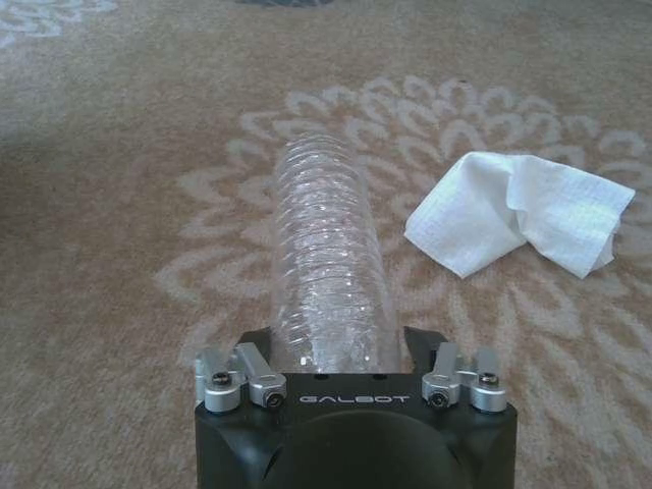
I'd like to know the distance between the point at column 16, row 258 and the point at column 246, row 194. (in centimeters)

roughly 15.8 centimeters

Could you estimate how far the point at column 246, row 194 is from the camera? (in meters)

I'd estimate 0.307 meters.

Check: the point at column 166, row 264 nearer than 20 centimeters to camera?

No

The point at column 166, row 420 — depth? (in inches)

About 7.8 inches.

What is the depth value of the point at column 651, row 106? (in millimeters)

Depth: 414 millimeters.

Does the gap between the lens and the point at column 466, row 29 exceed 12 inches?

Yes

